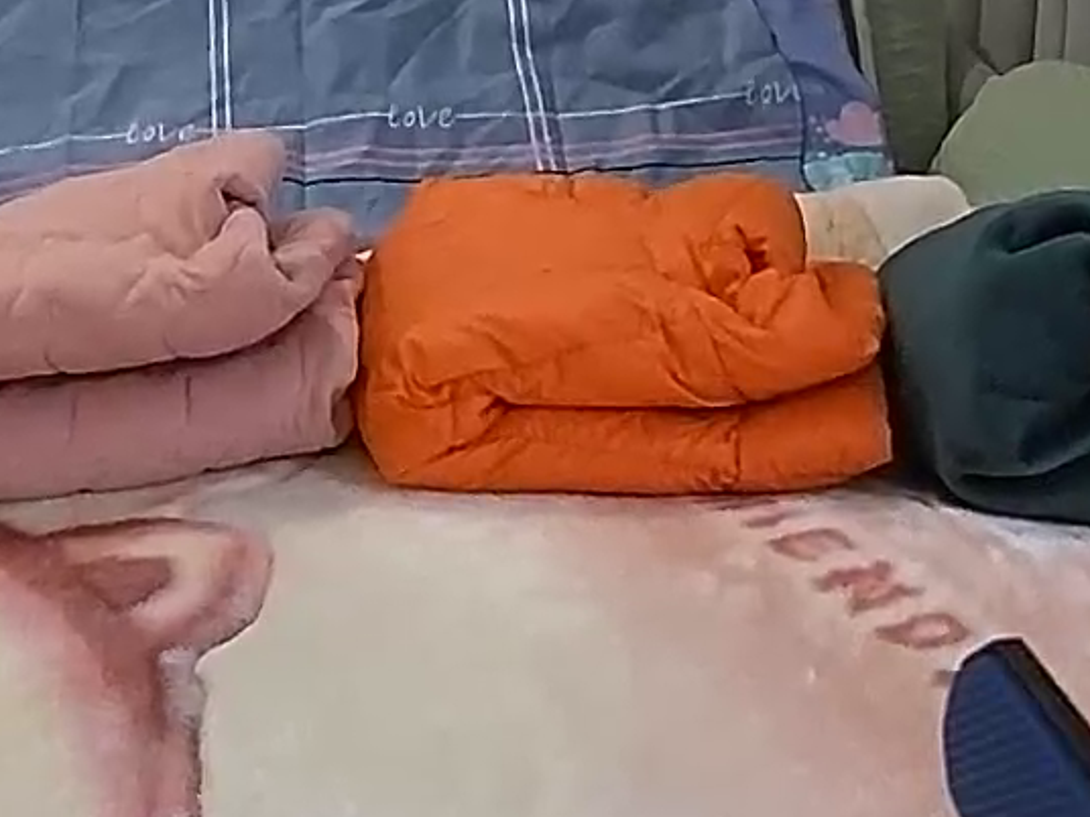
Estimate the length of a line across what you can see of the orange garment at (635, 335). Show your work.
Actual size ~ 21.5 cm
Opposite edges: (360, 335), (879, 335)
Apparent size = 879 - 360 = 519 px
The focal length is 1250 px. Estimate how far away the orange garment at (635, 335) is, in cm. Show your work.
Distance from the camera = focal length * actual size / apparent size = 1250 * 21.5 / 519 = 51.8 cm
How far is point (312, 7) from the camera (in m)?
1.226
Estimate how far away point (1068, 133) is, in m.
1.110
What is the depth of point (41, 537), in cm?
47.3
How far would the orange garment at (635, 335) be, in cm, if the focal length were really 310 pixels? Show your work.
Distance from the camera = focal length * actual size / apparent size = 310 * 21.5 / 519 = 12.8 cm
